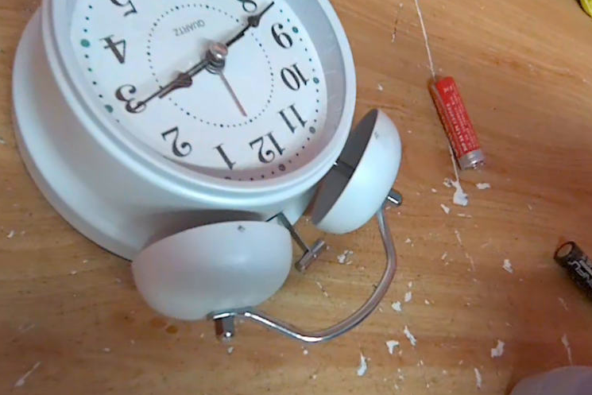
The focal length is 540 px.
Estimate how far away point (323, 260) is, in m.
0.228
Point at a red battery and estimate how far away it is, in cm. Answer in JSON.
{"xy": [446, 95], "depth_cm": 28.8}
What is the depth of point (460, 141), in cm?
28.4
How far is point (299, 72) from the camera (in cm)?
19.6
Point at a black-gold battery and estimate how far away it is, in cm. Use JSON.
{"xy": [590, 277], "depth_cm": 30.0}
